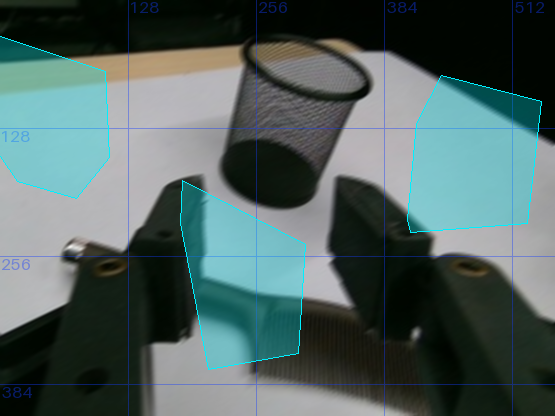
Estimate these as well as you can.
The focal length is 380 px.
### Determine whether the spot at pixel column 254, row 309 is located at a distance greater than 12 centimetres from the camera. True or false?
true

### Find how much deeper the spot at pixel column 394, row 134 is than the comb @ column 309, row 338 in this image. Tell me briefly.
22.3 centimetres farther.

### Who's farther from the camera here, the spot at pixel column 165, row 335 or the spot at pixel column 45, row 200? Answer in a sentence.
The spot at pixel column 45, row 200, it's more distant.

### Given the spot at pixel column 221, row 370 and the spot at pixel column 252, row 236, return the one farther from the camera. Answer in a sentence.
It's the spot at pixel column 252, row 236.

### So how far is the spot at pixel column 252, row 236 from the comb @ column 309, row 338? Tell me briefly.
Around 8.2 centimetres.

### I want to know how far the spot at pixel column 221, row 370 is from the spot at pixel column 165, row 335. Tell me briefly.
12.2 centimetres

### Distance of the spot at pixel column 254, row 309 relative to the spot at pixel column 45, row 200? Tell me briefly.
Somewhere around 15.2 centimetres.

